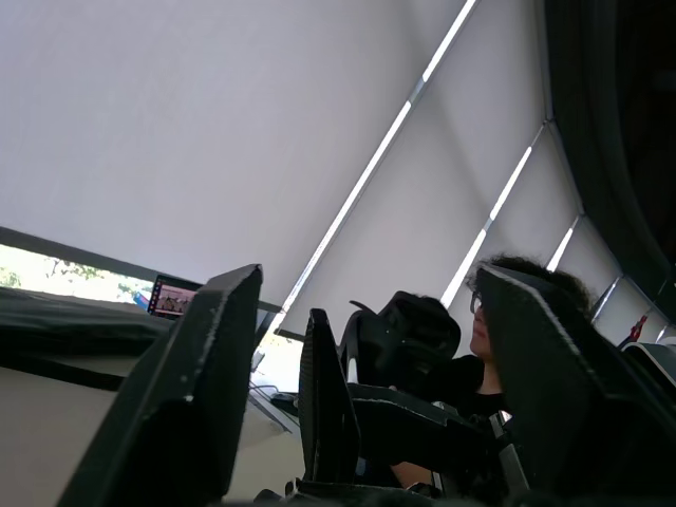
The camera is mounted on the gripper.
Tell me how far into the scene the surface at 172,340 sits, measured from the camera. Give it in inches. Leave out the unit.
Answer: 2.6
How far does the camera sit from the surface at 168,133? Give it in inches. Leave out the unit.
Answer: 34.6
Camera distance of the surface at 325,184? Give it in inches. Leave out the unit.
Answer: 49.8
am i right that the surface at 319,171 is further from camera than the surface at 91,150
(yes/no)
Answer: yes
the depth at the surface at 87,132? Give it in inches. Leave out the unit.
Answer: 29.4
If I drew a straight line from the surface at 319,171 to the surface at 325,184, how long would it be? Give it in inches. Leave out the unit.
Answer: 2.0
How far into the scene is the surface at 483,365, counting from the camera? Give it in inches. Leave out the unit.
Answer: 7.5
